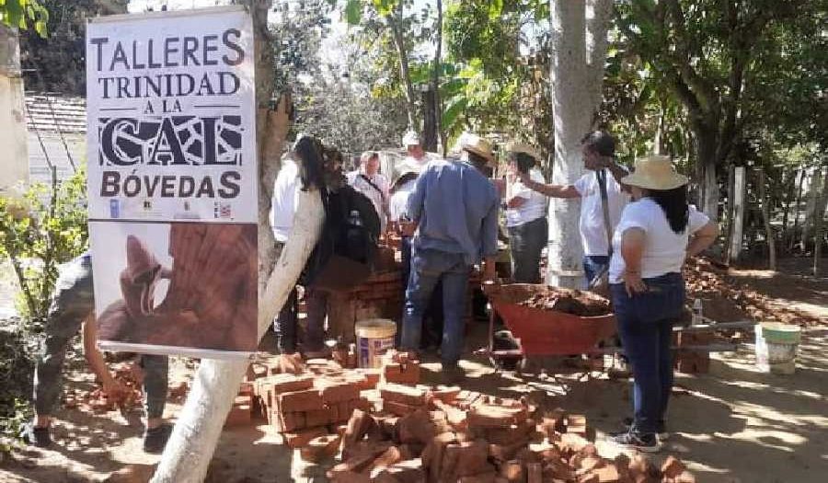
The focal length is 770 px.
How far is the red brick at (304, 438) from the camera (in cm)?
452.0
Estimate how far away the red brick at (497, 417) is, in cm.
425.8
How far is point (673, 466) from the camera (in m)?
3.908
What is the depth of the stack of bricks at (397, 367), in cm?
545.3
